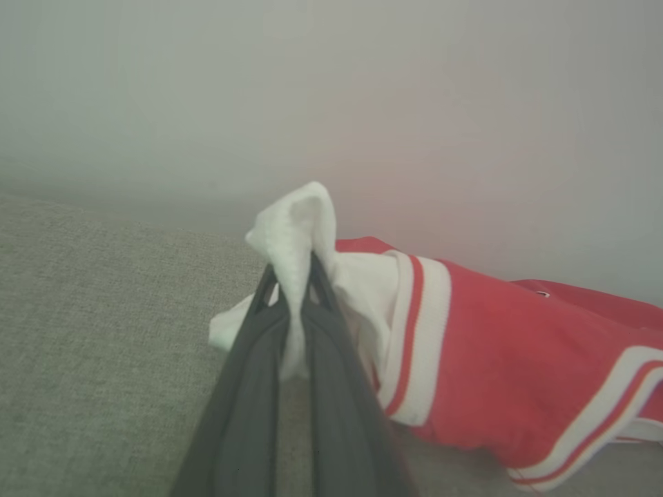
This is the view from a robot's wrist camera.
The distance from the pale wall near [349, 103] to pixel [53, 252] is 25.2 centimeters.
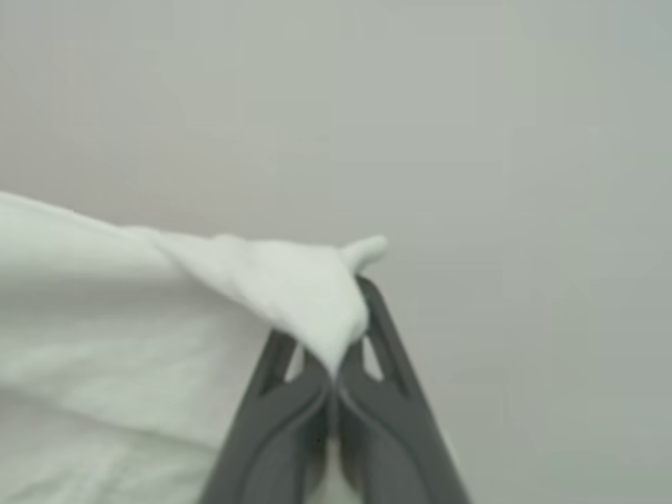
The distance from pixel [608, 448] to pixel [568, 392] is 5.4 centimeters.
